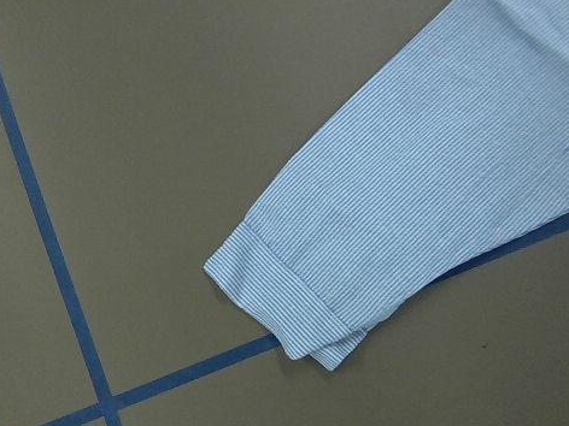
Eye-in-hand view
1. what is distance of pixel (217,101) to the camera
Approximately 410 mm.
2. Please determine how far apart pixel (170,371) and pixel (520,128) are.
~297 mm
3. Measure pixel (217,101) to pixel (50,409), straight line.
Best guess: 249 mm.
4. Give me the range from the camera to pixel (520,128).
Looks like 402 mm.
5. For this image, determine the depth of pixel (457,160).
Roughly 398 mm.
6. Pixel (50,409): more than 300 mm from the lens or not?
yes
